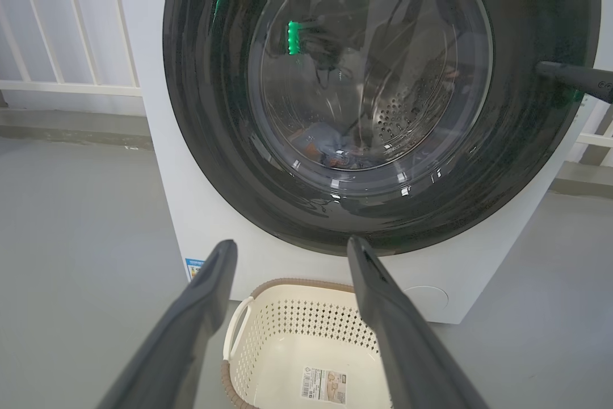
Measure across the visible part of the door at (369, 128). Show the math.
Real size ≈ 44.0 cm
Edge pixels: (180, 128), (567, 128)
Size in pixels = 567 - 180 = 387 px
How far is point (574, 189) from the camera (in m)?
1.137
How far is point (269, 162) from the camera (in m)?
0.392
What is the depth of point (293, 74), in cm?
34.7
